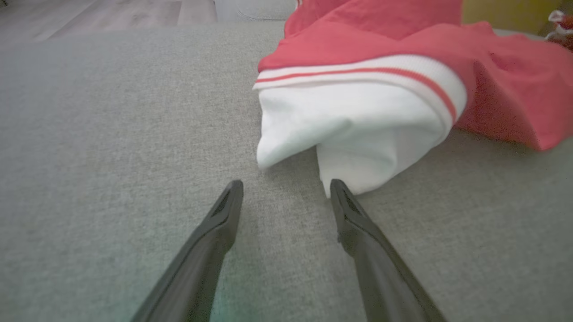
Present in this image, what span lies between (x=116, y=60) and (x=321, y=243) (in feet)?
0.763

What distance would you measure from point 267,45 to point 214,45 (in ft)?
0.175

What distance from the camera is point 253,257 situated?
9.2cm

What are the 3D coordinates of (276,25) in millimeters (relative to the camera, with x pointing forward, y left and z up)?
(267, 12, 180)

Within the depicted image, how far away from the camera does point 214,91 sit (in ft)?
0.520

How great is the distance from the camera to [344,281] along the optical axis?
0.090m

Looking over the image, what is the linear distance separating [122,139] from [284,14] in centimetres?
47.3

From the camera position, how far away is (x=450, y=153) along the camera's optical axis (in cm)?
13.5

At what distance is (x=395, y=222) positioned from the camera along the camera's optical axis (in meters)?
0.104

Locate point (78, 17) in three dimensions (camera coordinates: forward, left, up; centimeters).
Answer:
(141.0, 143.9, 106.1)

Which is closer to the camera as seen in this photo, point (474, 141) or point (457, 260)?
point (457, 260)

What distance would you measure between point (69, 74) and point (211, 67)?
12.1 cm

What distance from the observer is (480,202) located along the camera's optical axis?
0.114m

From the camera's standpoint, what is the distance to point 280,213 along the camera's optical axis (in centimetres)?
10.4

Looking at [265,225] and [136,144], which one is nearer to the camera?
[265,225]

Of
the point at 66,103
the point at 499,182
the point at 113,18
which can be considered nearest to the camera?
the point at 499,182

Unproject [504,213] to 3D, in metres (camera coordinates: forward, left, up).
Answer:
(0.111, -0.116, -0.023)

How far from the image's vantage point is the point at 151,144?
0.407 ft

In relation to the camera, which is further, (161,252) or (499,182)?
(499,182)

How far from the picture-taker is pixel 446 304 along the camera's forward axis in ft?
0.283

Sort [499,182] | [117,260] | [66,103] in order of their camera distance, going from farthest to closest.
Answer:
[66,103] > [499,182] > [117,260]

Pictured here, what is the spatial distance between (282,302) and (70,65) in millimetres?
261

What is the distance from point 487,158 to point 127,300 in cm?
20.4
